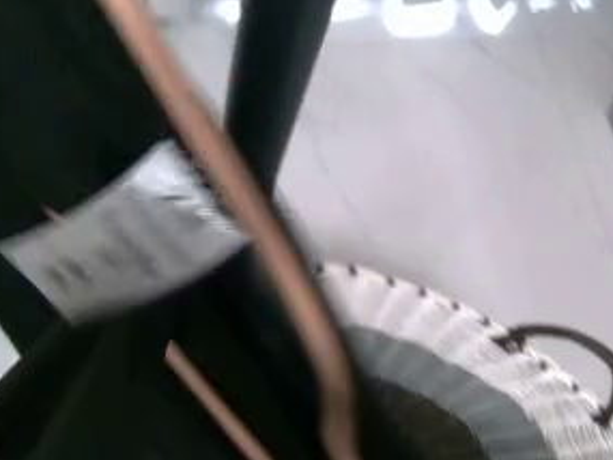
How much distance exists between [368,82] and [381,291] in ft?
2.282

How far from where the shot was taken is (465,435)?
0.956 metres

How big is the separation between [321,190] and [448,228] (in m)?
0.242

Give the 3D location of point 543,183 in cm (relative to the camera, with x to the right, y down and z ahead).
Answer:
(46.9, -9.2, 133.7)

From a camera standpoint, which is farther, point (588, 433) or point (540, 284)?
point (540, 284)

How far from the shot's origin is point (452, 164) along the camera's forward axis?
1.308 meters

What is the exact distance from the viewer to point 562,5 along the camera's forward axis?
150.8 cm

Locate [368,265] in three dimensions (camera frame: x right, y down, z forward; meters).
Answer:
(0.110, 0.061, 1.195)

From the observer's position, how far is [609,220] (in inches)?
52.58

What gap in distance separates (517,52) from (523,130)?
0.596 ft

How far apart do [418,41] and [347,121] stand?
0.251 m

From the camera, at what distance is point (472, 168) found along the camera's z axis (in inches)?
51.72

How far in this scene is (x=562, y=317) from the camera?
1234 mm

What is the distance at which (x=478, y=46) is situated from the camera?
142.2 cm

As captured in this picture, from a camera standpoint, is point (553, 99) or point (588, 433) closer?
point (588, 433)

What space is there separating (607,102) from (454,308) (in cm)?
96.2

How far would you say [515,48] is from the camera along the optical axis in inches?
56.77

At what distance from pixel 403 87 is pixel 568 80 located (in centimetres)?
38.9

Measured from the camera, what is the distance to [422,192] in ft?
4.174

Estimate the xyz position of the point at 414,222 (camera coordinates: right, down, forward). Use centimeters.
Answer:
(19.7, -1.4, 124.5)
